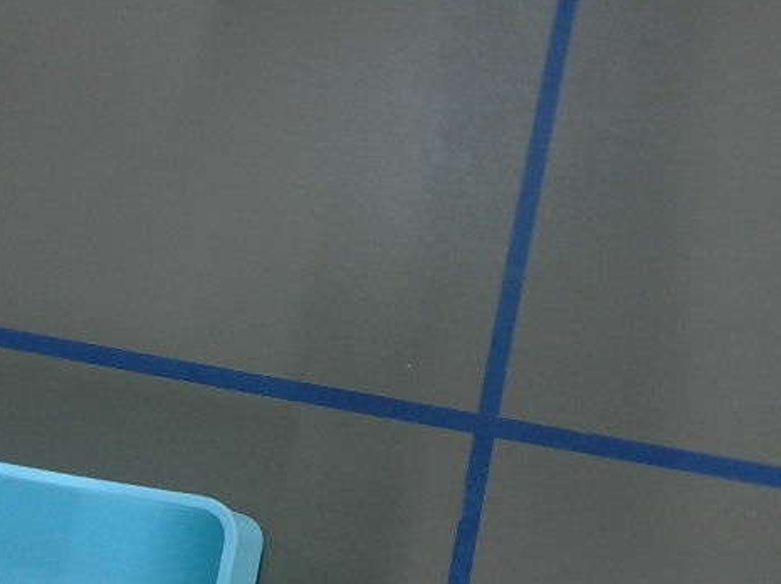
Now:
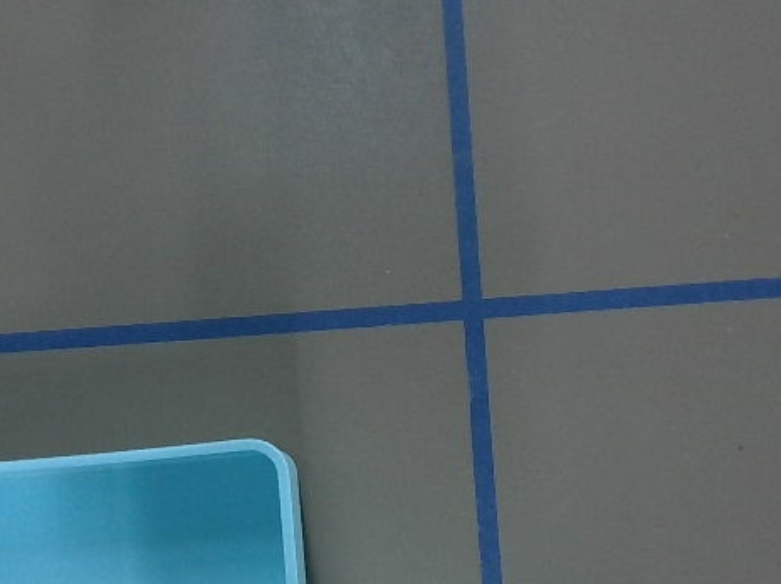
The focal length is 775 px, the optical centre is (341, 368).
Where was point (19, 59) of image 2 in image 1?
[113, 81]
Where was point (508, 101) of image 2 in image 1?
[571, 228]
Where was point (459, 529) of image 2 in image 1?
out of view
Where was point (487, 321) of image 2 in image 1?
[498, 441]
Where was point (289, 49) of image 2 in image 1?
[369, 130]
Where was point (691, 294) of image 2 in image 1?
[719, 468]
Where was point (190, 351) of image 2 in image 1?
[193, 395]
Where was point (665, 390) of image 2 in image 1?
[670, 562]
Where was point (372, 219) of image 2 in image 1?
[407, 309]
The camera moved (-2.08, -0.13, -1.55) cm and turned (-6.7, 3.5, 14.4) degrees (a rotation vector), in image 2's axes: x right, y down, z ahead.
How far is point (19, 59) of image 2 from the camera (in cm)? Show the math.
In image 1: (113, 81)
Lens distortion: small
With the camera's turn undone = (113, 81) rotated by (6.7, -3.5, -14.4) degrees = (-33, 44)
Parallax in x = -33 − 19 = -52 px
Pixels from centre = -33 − 341 = -374 px
Depth = (focal length × move right − pixels from centre × move ahead) / parallax = (775 × (-2.08) − (-374) × (-1.55)) / (-52) = (-1612 − 579.7) / (-52) = -2191.7 / (-52) = 42.1 cm
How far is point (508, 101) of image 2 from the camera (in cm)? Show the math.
In image 1: (571, 228)
Lens distortion: small
With the camera's turn undone = (571, 228) rotated by (6.7, -3.5, -14.4) degrees = (473, 87)
Parallax in x = 473 − 508 = -35 px
Pixels from centre = 473 − 341 = 132 px
Depth = (focal length × move right − pixels from centre × move ahead) / parallax = (775 × (-2.08) − 132 × (-1.55)) / (-35) = (-1612 − (-204.6)) / (-35) = -1407.4 / (-35) = 40.2 cm
